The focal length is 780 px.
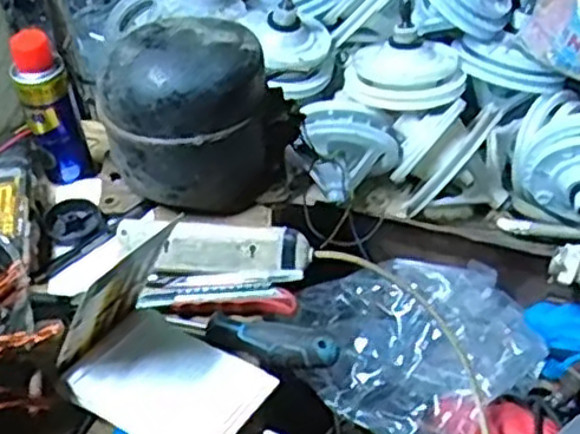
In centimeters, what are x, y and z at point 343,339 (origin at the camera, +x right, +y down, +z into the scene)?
(5.4, 12.3, 79.2)

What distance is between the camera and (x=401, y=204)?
3.297ft

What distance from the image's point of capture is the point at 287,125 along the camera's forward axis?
2.553 feet

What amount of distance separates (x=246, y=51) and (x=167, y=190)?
0.498 ft

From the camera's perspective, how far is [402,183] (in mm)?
985

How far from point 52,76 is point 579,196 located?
1.871 feet

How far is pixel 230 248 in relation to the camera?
0.71 m

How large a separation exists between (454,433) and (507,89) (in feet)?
1.38

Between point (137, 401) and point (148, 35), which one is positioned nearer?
point (137, 401)

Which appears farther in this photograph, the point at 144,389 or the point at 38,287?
the point at 38,287

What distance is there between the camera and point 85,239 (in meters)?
0.76

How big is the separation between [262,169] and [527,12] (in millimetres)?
423

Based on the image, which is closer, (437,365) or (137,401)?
(137,401)

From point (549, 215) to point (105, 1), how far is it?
755mm

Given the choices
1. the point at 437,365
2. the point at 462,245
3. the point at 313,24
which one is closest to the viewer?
the point at 437,365

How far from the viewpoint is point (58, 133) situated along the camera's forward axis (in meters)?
0.78

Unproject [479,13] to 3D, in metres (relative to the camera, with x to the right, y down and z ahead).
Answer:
(0.224, -0.242, 0.934)

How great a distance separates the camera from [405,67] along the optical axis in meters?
0.96

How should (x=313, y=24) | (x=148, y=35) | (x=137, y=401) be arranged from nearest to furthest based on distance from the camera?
(x=137, y=401)
(x=148, y=35)
(x=313, y=24)

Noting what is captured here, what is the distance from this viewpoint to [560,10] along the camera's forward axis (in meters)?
0.90

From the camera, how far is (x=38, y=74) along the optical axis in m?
0.73

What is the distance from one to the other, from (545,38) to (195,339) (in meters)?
0.55

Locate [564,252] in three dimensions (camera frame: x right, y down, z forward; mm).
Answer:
(288, 38, 833)
